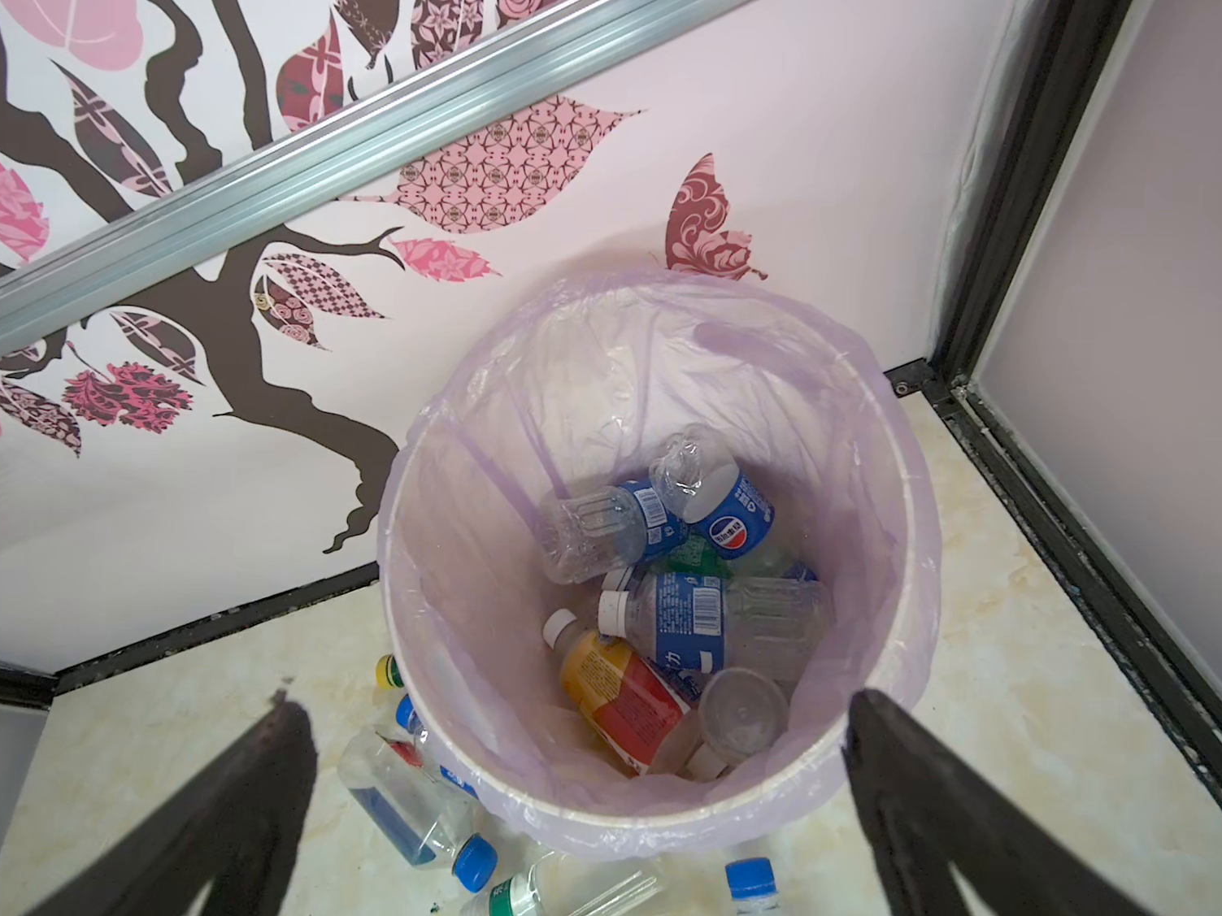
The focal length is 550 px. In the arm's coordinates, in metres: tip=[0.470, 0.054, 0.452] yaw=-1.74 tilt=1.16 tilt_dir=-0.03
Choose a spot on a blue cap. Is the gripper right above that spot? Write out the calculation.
Blue cap: pixel (749, 874)
Spot straight below the gripper: (690, 798)
Offset right in the image ≈ -0.001 m
Offset up in the image ≈ -0.023 m
Image right, in the arm's axes = (cos(yaw), sin(yaw)) = (cos(-1.74), sin(-1.74)) = (-0.168, -0.986)
Image up, in the arm's axes = (-sin(yaw), cos(yaw)) = (0.986, -0.168)
Move = offset right × image right + offset up × image up = -0.001 × (-0.168, -0.986) + (-0.023) × (0.986, -0.168) = (-0.023, 0.005) m
Goal = tip + move = (0.470, 0.054) + (-0.023, 0.005) = (0.447, 0.059) m
Distance to move = √((-0.023)² + 0.005²) = 0.024 m
Lined up (within 0.02 m)? 0.024 ≥ 0.02, so no
